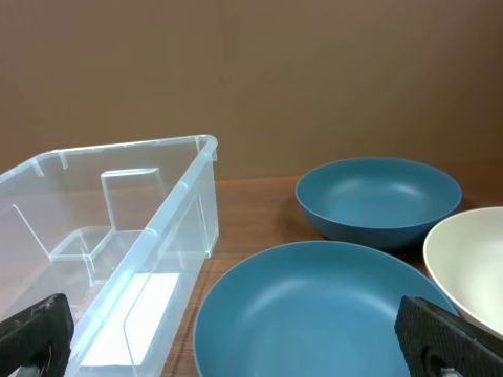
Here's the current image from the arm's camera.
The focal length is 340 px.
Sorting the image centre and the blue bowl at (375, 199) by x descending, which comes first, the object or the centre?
the object

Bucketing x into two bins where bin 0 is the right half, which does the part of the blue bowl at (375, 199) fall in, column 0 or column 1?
column 0

